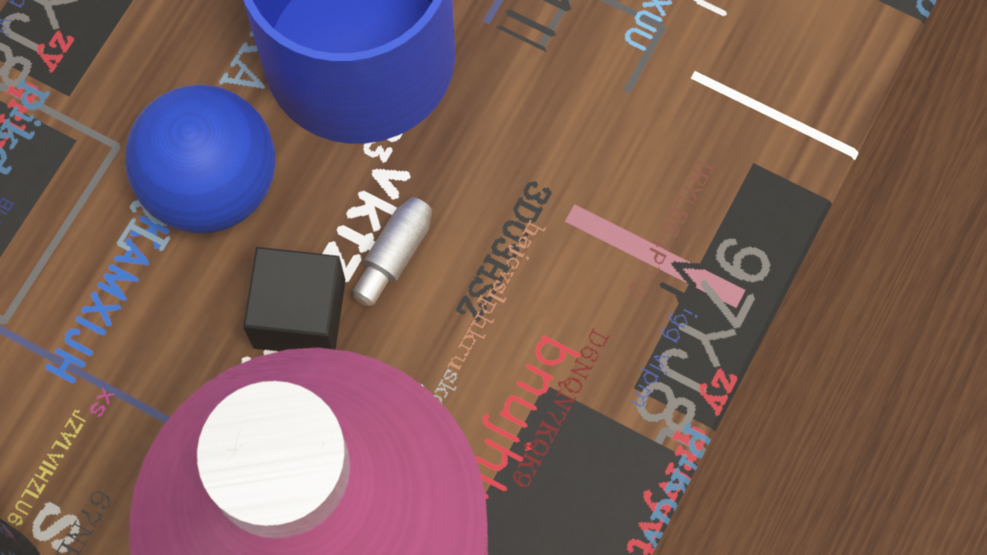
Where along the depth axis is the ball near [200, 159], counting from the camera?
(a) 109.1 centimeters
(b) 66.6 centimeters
b
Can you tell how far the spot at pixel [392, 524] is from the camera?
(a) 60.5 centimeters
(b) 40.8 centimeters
b
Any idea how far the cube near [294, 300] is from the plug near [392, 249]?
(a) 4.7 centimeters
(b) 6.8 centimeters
a
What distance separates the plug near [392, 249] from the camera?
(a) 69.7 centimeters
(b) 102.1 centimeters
a
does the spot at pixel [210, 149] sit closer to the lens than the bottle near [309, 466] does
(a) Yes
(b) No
b
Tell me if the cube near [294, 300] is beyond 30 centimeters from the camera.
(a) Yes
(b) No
a
